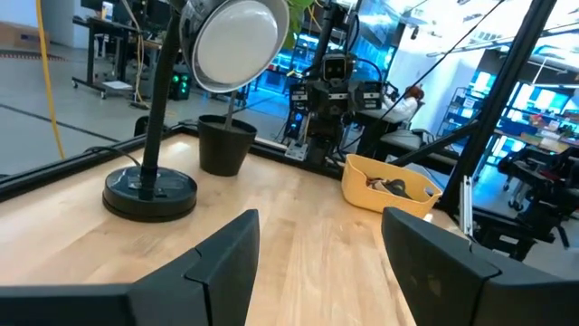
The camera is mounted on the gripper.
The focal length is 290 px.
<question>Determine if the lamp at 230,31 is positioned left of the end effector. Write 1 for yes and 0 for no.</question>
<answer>1</answer>
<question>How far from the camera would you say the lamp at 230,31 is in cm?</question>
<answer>28.8 cm.</answer>
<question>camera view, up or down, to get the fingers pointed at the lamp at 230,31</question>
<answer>Up.</answer>
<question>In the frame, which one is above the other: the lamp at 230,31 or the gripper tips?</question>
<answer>The lamp at 230,31.</answer>
